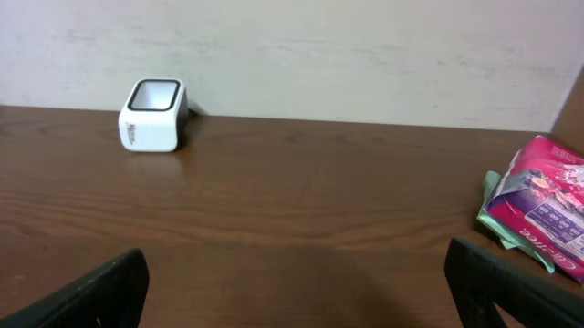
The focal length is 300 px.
Aligning the TCP with the green packet requires a shift to the right.
The camera is separated from the green packet by 12 inches.
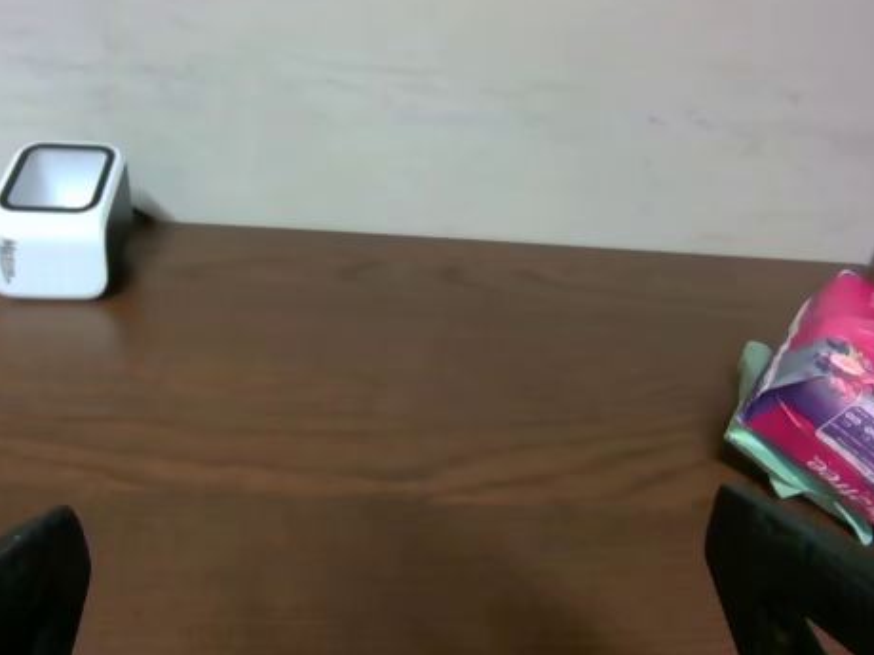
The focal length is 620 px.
Aligning the TCP with the green packet requires a shift to the right.
The camera is separated from the green packet by 13 inches.
